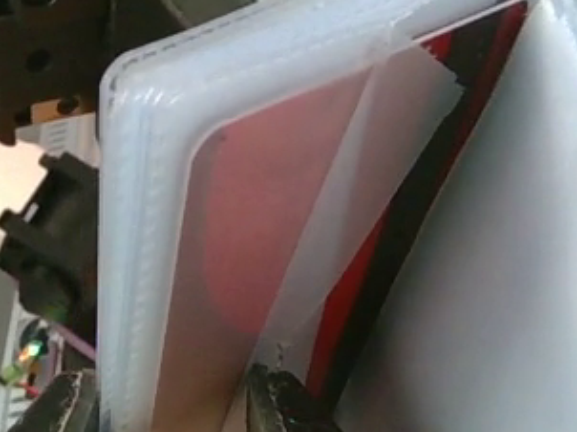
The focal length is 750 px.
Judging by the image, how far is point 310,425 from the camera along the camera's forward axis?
0.264 ft

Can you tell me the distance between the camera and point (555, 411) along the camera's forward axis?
0.08 meters

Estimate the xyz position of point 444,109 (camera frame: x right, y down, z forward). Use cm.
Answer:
(1.7, -1.2, 8.7)

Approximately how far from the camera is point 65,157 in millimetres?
448

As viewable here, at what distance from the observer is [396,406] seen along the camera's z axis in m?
0.11

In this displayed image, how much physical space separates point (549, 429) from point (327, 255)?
0.03 m

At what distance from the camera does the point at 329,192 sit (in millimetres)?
85

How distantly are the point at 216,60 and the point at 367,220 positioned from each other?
0.112ft

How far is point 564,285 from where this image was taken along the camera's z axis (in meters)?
0.08

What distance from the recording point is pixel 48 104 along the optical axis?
0.18 metres

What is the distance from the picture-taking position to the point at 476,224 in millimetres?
92

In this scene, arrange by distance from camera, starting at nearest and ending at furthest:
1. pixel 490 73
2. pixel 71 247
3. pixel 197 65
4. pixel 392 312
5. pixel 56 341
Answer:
pixel 197 65, pixel 490 73, pixel 392 312, pixel 71 247, pixel 56 341

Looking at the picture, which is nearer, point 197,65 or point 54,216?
point 197,65

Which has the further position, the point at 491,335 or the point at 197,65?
the point at 491,335

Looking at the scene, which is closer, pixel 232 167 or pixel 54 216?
pixel 232 167

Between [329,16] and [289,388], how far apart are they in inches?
1.67

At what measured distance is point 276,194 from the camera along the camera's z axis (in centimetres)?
7.9

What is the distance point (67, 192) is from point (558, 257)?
1.288 ft

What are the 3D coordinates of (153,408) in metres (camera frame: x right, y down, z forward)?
(-0.016, 0.022, 0.089)

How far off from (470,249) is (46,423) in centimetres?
5.2

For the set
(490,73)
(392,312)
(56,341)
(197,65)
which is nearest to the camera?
(197,65)

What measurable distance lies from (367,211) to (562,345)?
2.5cm

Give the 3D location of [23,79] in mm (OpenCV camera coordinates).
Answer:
(-62, -32, 168)
